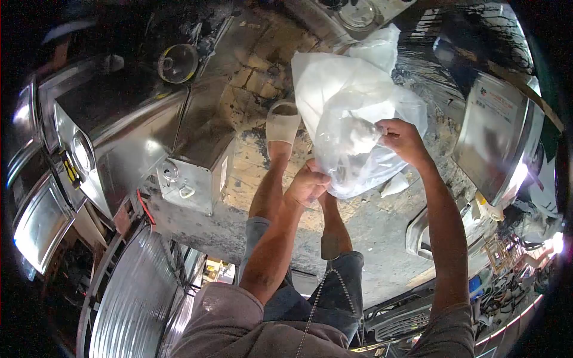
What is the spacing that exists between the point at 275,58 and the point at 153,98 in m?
0.43

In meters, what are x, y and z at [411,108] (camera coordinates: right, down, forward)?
(0.343, -0.192, 0.403)

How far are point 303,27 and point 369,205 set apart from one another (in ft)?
3.06

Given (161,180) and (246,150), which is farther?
(246,150)

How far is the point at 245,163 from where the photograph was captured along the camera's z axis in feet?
2.79

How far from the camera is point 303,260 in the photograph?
139.0cm

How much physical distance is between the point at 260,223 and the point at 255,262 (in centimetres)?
14.1

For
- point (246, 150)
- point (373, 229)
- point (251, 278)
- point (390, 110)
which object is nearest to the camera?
point (251, 278)

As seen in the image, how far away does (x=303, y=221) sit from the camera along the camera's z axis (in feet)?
3.56

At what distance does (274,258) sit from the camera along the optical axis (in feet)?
1.18

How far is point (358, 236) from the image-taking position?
1.17m

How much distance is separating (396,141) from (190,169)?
1.954ft

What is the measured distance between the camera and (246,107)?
691 mm

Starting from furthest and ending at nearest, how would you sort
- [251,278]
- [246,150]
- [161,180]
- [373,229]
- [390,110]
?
1. [373,229]
2. [246,150]
3. [161,180]
4. [390,110]
5. [251,278]

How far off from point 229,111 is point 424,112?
0.71 metres

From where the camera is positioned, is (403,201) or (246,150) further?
(403,201)

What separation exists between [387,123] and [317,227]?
846mm

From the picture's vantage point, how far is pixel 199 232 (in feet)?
4.14

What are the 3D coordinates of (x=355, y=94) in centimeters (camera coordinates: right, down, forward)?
(15.0, -18.5, 36.1)

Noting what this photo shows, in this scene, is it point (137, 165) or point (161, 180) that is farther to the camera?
point (137, 165)

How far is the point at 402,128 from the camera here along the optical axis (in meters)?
0.36

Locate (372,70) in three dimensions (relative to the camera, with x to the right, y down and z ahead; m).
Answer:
(0.236, -0.298, 0.410)

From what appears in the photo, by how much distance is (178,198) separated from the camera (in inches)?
24.33
